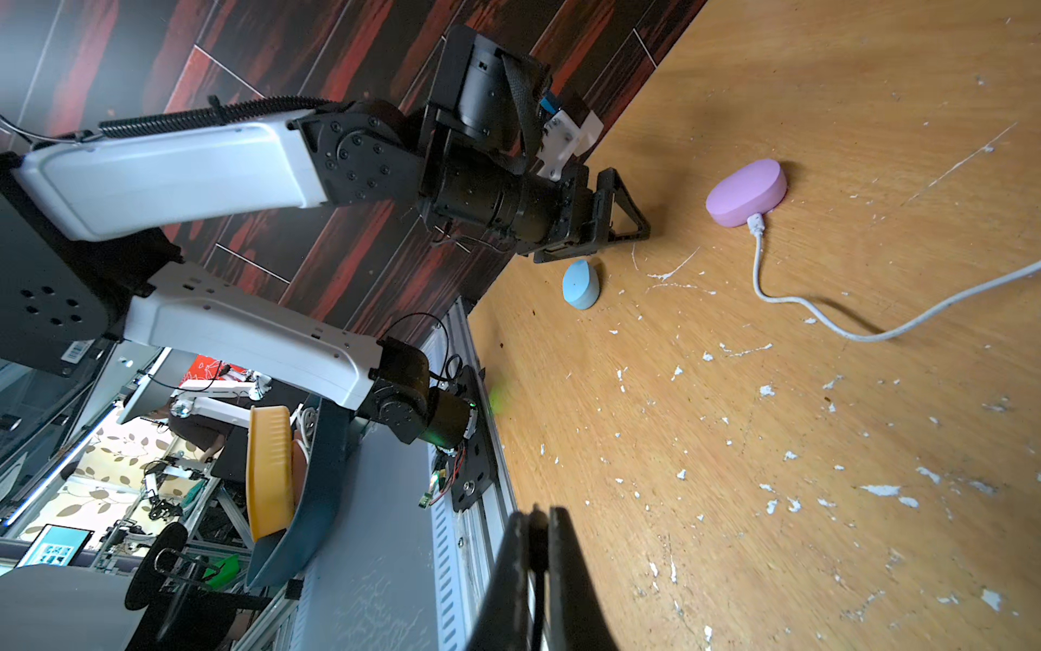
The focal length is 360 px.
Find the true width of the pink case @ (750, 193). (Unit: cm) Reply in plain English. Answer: To grasp the pink case @ (750, 193), the gripper must open about 3.9 centimetres.
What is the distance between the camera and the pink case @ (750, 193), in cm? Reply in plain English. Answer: Looking through the camera, the pink case @ (750, 193) is about 29.9 centimetres away.
